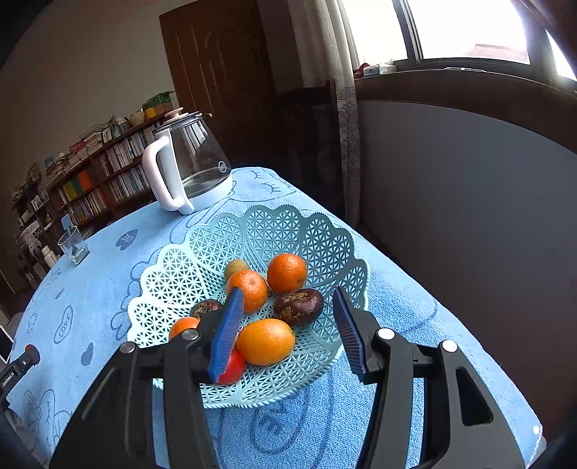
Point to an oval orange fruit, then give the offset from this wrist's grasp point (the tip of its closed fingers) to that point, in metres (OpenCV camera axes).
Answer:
(265, 341), offset (-0.015, 0.037, 0.014)

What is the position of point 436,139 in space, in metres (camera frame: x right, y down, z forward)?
(0.457, -0.294, 0.513)

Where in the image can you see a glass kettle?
[194, 170]

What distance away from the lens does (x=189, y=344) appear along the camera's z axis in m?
0.07

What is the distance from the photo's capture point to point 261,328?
14.9 centimetres

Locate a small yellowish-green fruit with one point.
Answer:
(235,268)

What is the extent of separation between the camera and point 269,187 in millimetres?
421

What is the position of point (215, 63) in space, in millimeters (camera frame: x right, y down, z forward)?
(-561, -1384, 1308)

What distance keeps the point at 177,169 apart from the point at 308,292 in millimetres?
323

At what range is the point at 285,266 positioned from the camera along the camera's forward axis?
19.7cm

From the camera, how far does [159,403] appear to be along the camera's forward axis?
5.11 inches

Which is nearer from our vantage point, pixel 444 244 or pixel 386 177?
pixel 444 244

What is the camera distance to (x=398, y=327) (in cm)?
15.5

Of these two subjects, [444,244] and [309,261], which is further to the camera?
[444,244]

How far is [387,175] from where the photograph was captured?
2.770 feet

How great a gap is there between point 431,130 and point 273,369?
28.69 inches

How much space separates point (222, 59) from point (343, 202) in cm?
148.8

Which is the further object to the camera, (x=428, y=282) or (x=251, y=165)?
(x=251, y=165)

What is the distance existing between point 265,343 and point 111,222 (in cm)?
225.5

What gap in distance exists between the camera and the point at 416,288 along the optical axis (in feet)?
0.60
